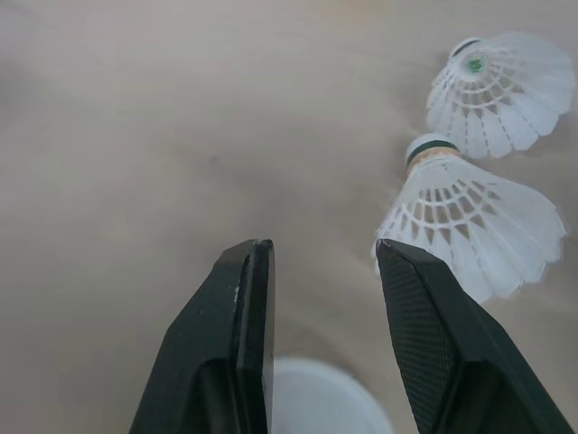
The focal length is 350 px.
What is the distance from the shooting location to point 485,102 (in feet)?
0.686

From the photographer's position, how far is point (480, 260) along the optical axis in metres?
0.153

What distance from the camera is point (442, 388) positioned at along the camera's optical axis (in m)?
0.061

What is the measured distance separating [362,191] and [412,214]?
0.100 feet

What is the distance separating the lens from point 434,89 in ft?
0.731

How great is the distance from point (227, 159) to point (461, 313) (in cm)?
16.0

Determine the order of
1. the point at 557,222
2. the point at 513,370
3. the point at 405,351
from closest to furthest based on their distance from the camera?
the point at 513,370 → the point at 405,351 → the point at 557,222

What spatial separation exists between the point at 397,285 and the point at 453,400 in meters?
0.028

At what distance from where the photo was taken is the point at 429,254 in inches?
3.24

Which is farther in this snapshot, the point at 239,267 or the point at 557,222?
the point at 557,222

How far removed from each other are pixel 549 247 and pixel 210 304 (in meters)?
0.148

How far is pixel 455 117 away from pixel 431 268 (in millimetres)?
170

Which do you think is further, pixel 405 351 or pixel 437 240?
pixel 437 240

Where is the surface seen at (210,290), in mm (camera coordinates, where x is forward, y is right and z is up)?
(67, -15, -14)

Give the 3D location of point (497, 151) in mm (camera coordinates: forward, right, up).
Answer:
(200, 118, 38)

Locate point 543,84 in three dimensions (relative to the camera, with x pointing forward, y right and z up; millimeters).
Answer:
(202, 147, 77)

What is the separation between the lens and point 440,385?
0.062 m

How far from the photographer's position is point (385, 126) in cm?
21.7

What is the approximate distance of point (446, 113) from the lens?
0.702 feet

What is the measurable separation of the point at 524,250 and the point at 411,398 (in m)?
0.107

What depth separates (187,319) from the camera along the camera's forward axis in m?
0.062

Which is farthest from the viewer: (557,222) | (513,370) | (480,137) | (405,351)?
(480,137)

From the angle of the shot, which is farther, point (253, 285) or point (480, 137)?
point (480, 137)
